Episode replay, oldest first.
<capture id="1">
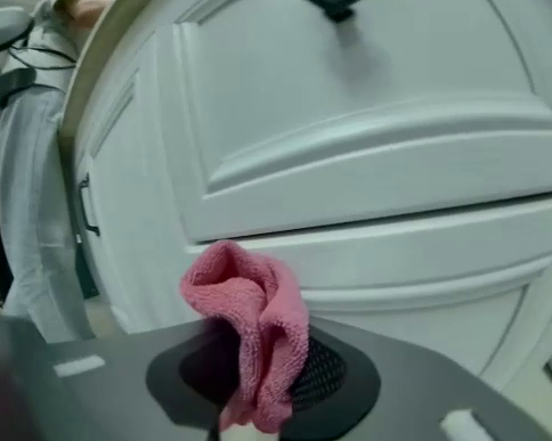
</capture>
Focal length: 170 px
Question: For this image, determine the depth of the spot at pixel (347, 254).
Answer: 3.2in

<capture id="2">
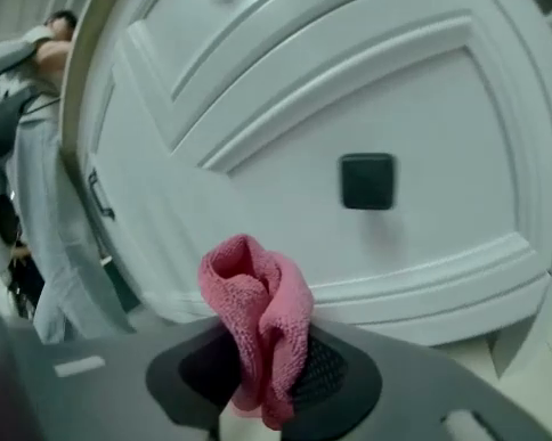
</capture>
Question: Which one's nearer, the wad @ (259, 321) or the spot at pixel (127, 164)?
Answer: the wad @ (259, 321)

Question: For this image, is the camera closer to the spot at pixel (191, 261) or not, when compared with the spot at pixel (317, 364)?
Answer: no

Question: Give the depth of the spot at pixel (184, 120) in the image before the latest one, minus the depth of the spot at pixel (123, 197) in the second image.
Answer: -5.2in

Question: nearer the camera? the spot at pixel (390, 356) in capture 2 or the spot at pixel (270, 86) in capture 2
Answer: the spot at pixel (390, 356) in capture 2

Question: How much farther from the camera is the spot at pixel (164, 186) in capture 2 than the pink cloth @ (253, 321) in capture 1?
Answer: 4.0in

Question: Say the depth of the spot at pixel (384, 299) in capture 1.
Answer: 3.1in

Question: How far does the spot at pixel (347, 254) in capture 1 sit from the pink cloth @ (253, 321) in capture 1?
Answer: 2.2in

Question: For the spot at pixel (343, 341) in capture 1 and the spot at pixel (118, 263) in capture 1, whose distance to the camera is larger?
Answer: the spot at pixel (118, 263) in capture 1

